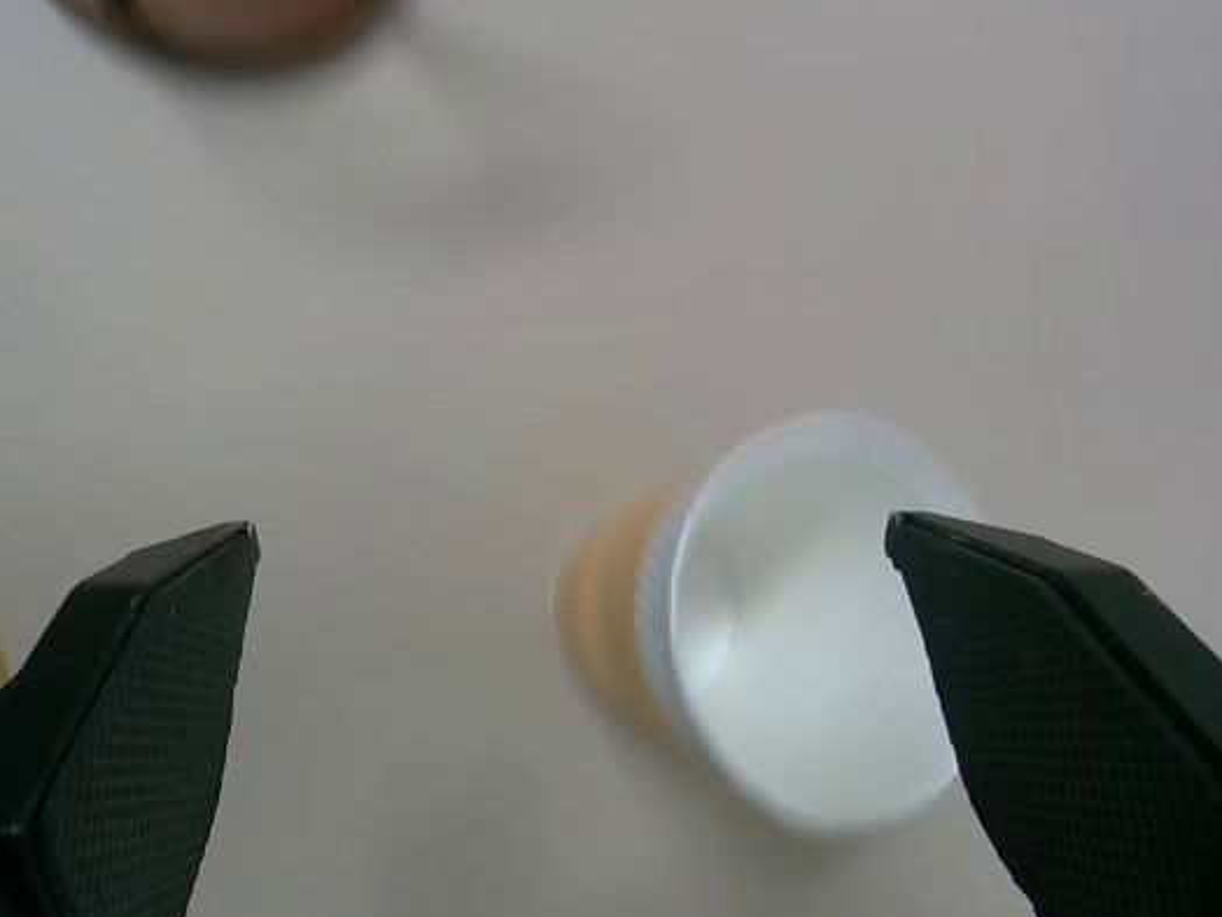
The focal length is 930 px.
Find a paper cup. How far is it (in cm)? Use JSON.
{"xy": [735, 614], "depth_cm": 22.5}
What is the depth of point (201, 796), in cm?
8.3
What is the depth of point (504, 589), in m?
0.23
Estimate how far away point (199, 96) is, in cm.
22.1
